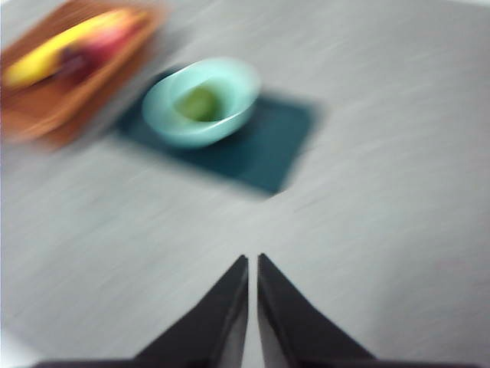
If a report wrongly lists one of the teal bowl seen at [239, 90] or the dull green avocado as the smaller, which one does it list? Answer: The teal bowl
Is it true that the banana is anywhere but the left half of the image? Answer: No
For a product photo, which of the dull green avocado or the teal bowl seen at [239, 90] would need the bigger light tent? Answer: The teal bowl
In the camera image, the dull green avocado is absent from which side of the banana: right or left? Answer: Left
